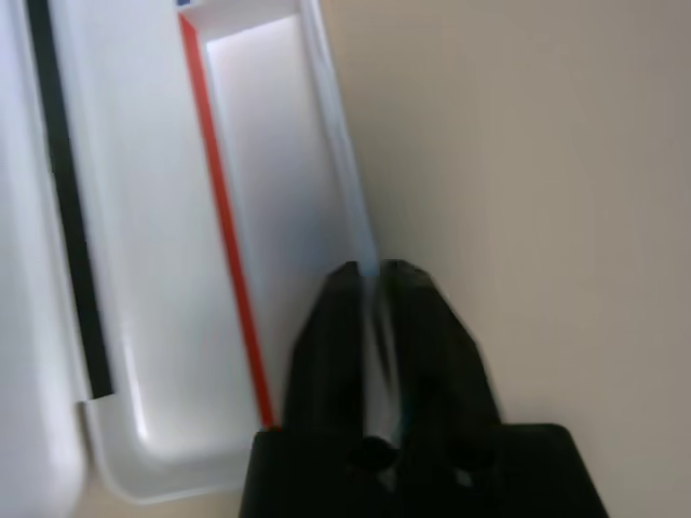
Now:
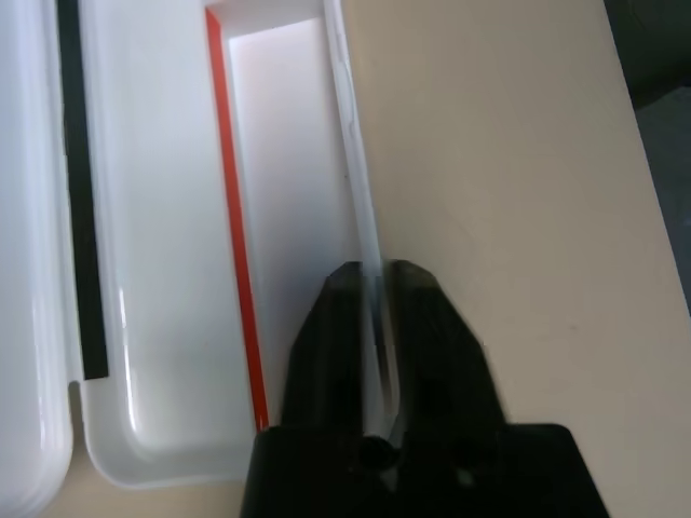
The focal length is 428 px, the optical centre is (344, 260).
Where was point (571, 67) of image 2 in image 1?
out of view
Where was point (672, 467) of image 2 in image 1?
out of view
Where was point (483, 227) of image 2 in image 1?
out of view
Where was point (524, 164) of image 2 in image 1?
out of view
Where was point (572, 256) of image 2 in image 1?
out of view
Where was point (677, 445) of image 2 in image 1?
out of view
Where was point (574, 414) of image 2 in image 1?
out of view
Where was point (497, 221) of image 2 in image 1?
out of view
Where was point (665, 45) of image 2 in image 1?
out of view
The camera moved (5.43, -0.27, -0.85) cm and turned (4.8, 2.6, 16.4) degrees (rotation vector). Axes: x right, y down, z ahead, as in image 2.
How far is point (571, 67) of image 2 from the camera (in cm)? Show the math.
In image 1: out of view, so can't triangulate
Estimated depth ≈ 13.5 cm
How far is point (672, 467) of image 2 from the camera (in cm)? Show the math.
In image 1: out of view, so can't triangulate
Estimated depth ≈ 11.7 cm
